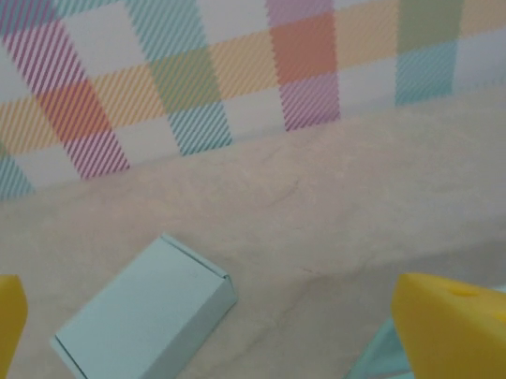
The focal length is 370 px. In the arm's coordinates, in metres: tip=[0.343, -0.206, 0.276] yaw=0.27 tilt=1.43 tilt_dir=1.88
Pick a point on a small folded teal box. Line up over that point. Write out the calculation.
Small folded teal box: pixel (144, 313)
Going straight down, the gripper lands: below the image
Offset right in the image ≈ -0.112 m
Offset up in the image ≈ 0.143 m
Image right, in the arm's axes = (cos(yaw), sin(yaw)) = (cos(0.27), sin(0.27)) = (0.964, 0.267)
Image up, in the arm's axes = (-sin(yaw), cos(yaw)) = (-0.267, 0.964)
Move = offset right × image right + offset up × image up = -0.112 × (0.964, 0.267) + 0.143 × (-0.267, 0.964) = (-0.146, 0.108) m
Goal = tip + move = (0.343, -0.206) + (-0.146, 0.108) = (0.197, -0.098) m
Distance to move = √((-0.146)² + 0.108²) = 0.182 m
Lined up already (within 0.02 m)? 0.182 ≥ 0.02, so no
